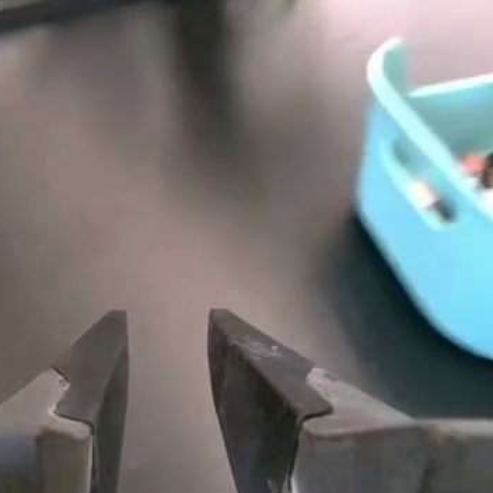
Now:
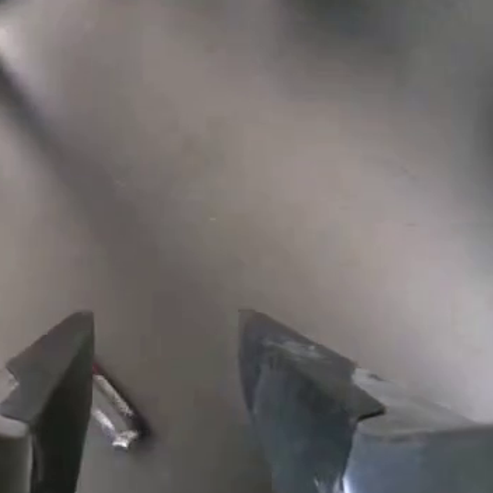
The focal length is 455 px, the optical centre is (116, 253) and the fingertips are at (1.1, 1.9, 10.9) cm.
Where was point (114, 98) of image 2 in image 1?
[20, 170]
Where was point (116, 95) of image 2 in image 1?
[23, 169]
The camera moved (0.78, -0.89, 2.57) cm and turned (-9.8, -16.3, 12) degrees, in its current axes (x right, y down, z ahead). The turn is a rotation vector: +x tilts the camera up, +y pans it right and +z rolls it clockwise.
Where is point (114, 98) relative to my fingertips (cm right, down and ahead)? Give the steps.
In image 1: (20, 170)
Lens distortion: small
Without the rotation = (20, 170) rotated by (9.8, 16.3, -12) degrees = (125, 98)
Parallax in x = 125 - 114 = 11 px
Pixels from centre = 125 - 116 = 9 px
Depth = (focal length · move right - pixels from centre · move ahead) / parallax = (455 · 0.78 - 9 · 2.57) / 11 = (354.9 - 23.13) / 11 = 331.77 / 11 = 30.2 cm
Right of the camera = (x - centre x) · depth / focal length = (114 - 116) · 30.2 / 455 = -0.1 cm
Down from the camera = (y - centre y) · depth / focal length = (98 - 253) · 30.2 / 455 = -10.3 cm
Offset = (right, down, depth) - fingertips = (-0.1, -10.3, 30.2) - (1.1, 1.9, 10.9) = (-1.2, -12.2, 19.3) cm
If I closed now, would that point be between the fingertips? no
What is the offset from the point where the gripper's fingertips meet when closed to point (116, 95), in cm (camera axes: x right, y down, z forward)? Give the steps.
In image 1: (23, 169)
Lens distortion: small, but the shift is too small to rely on once the turn is undone
Depth ≈ 29.4 cm
Right of the camera = (x - centre x) · depth / focal length = (116 - 116) · 29.4 / 455 = 0.0 cm
Down from the camera = (y - centre y) · depth / focal length = (95 - 253) · 29.4 / 455 = -10.2 cm
Offset = (right, down, depth) - fingertips = (0.0, -10.2, 29.4) - (1.1, 1.9, 10.9) = (-1.1, -12.1, 18.5) cm
If I closed now, would that point be between the fingertips? no
